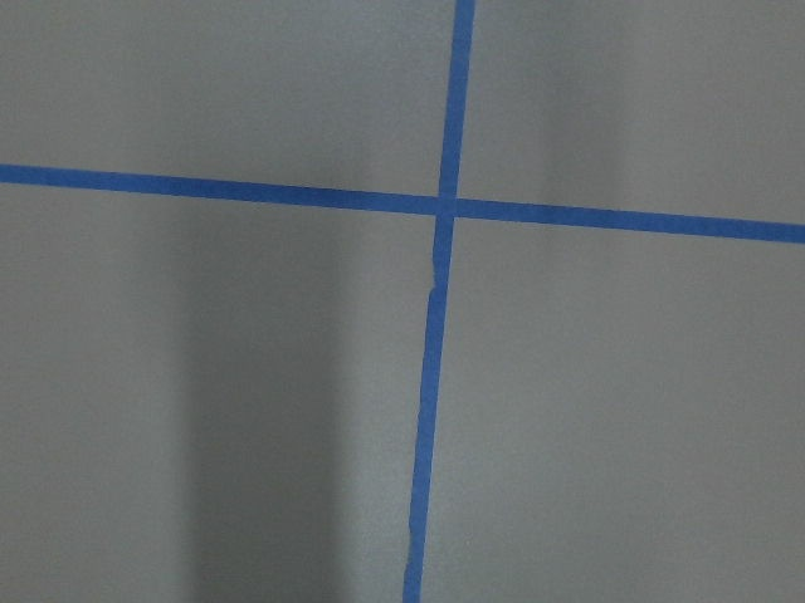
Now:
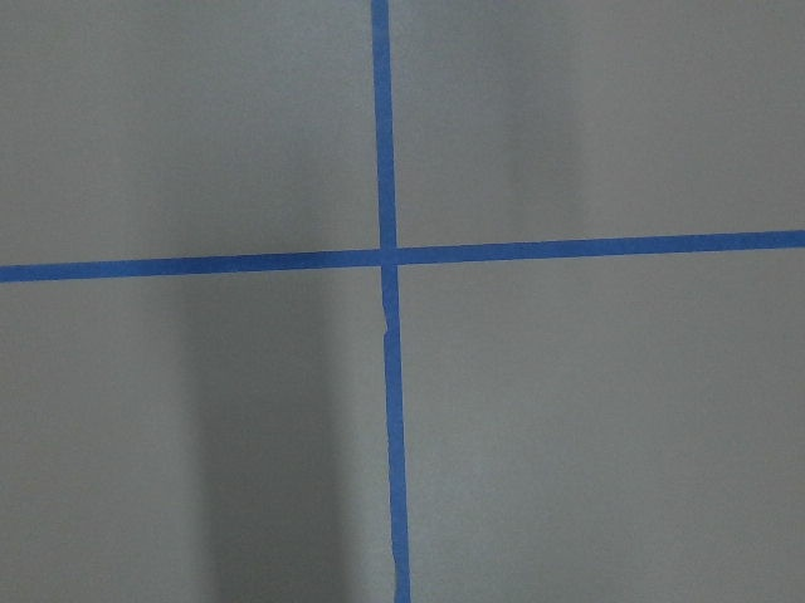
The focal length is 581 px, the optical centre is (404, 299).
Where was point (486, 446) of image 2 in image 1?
[524, 425]
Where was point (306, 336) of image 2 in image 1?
[344, 282]
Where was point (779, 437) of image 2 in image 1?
out of view
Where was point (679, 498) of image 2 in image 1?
[723, 505]
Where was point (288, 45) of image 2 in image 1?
out of view
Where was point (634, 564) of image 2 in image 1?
[664, 568]
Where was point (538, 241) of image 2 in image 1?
[614, 210]
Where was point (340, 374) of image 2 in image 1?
[376, 329]
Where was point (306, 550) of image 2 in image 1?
[317, 510]
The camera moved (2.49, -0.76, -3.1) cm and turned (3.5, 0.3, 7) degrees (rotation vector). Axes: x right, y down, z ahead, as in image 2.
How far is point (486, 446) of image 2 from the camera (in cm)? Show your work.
Match in image 1: (524, 425)
Lens distortion: small
Corrected for the turn = (524, 425) rotated by (-3.5, -0.3, -7) degrees = (539, 447)
Shift in x = 539 - 486 = 53 px
Pixels from centre = 539 - 404 = 135 px
Depth = (focal length * move right - pixels from centre * move ahead) / shift = (581 * 2.49 - 135 * (-3.1)) / 53 = (1446.69 - (-418.5)) / 53 = 1865.19 / 53 = 35.2 cm
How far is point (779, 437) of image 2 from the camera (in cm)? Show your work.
Match in image 1: out of view, so can't triangulate
Estimated depth ≈ 34.6 cm
